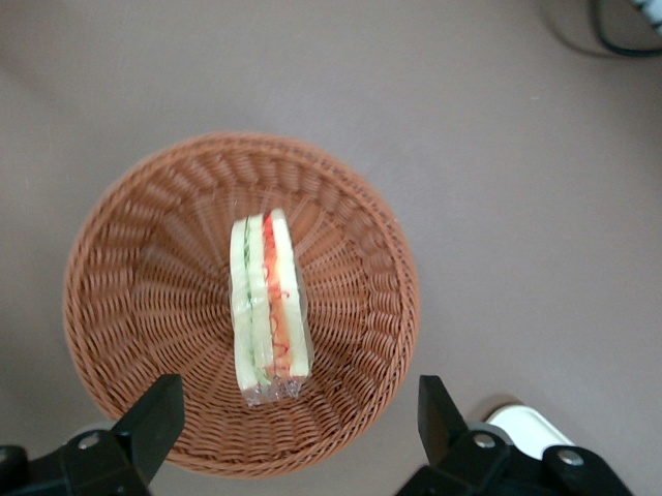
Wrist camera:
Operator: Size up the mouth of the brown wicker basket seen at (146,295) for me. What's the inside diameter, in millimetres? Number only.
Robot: 274
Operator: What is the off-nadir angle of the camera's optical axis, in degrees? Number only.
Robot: 5
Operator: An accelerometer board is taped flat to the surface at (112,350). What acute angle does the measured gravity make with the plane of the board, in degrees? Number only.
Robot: 31
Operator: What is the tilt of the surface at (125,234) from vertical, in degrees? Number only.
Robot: 27
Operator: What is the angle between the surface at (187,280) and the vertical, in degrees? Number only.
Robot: 87
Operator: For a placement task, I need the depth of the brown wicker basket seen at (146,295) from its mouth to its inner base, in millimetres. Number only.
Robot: 47
